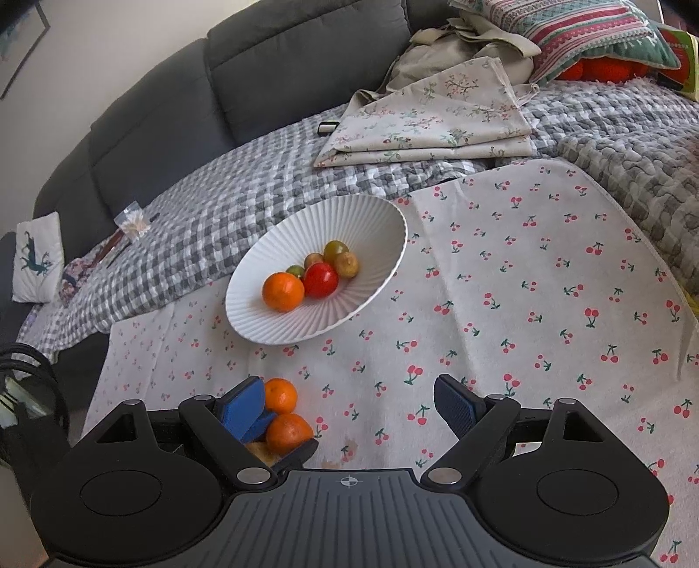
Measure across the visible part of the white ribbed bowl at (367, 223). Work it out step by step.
Physical size ≈ 21.0 cm
Edges: (230, 322), (402, 216)
Size in the image = √((402 - 230)² + (322 - 216)²) = 202 px
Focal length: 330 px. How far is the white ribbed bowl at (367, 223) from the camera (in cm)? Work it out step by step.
Depth = focal length · physical size / size in the image = 330 · 21.0 / 202 = 34.3 cm
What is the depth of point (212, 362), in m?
0.356
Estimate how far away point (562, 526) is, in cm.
3.6
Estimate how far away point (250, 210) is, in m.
0.453
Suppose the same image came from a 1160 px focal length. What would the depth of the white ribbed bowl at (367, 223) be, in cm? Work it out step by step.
Depth = focal length · physical size / size in the image = 1160 · 21.0 / 202 = 120.6 cm
